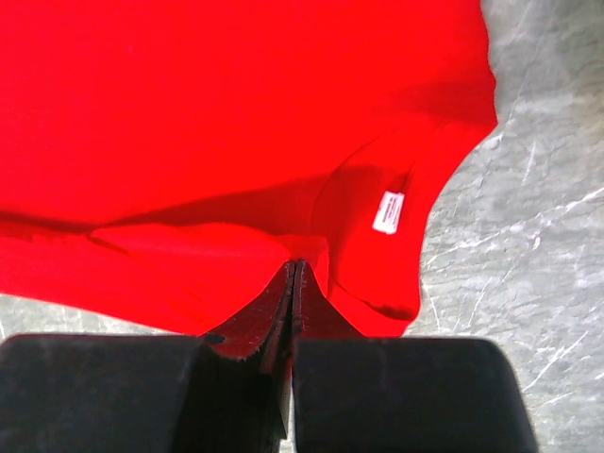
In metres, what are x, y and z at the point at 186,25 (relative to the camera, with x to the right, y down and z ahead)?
(-0.071, -0.114, 0.211)

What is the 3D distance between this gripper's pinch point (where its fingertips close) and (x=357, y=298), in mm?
147

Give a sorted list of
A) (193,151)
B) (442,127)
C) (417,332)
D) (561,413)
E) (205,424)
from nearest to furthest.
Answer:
1. (205,424)
2. (442,127)
3. (193,151)
4. (417,332)
5. (561,413)

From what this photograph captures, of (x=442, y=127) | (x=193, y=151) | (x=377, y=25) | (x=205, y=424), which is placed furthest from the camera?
(x=193, y=151)

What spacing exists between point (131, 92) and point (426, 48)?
17.9cm

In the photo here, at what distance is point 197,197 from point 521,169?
0.708ft

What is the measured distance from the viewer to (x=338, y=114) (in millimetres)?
224

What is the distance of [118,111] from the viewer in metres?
0.238

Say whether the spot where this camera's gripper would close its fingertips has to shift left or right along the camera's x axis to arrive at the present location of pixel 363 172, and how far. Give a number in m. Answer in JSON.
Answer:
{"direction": "right", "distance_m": 0.040}

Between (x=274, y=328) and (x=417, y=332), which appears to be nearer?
(x=274, y=328)

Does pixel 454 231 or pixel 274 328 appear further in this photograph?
pixel 454 231

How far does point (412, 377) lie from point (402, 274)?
250 mm

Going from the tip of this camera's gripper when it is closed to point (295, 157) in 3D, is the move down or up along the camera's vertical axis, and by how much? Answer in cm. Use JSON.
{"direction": "up", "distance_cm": 6.2}

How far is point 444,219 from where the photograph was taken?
0.256 metres

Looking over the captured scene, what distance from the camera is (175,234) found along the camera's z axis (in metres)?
0.269

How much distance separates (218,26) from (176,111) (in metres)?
0.058

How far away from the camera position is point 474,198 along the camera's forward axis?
0.808ft

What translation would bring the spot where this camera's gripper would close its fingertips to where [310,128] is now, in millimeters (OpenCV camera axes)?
(5, -78, 81)

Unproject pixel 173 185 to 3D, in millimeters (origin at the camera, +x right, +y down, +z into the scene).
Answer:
(-96, -28, 260)

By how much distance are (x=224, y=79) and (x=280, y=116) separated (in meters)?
0.040

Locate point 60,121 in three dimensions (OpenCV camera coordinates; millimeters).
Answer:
(-166, -69, 244)

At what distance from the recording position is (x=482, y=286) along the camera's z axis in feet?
0.915

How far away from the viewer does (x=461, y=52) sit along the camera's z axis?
7.87 inches

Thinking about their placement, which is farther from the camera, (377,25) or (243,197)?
(243,197)

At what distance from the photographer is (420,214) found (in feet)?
0.823

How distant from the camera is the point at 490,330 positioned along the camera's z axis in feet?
0.979

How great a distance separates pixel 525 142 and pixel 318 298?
0.193 m
